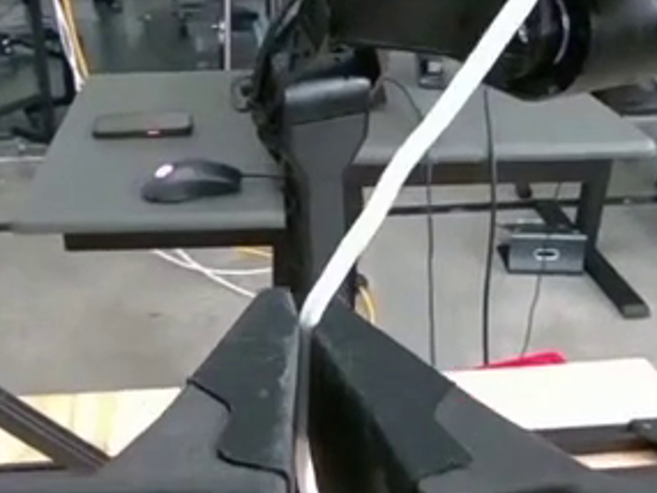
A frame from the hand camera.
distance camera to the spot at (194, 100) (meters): 1.23
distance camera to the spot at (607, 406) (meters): 0.84
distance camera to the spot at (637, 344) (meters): 2.31
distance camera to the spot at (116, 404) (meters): 0.82
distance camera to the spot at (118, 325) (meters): 2.20
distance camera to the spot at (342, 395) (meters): 0.08
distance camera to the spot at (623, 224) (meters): 2.98
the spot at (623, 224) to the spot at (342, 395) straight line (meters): 3.10
